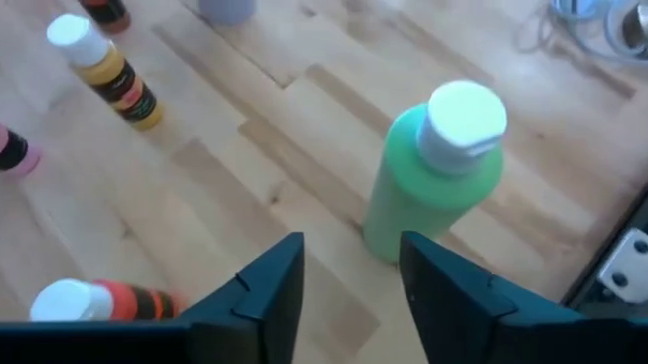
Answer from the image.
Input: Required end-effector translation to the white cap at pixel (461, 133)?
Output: I'd say 35 mm to the right, 32 mm up and 21 mm forward.
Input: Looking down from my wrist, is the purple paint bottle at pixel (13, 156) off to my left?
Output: yes
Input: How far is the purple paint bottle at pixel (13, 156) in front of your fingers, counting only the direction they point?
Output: Close to 170 mm.
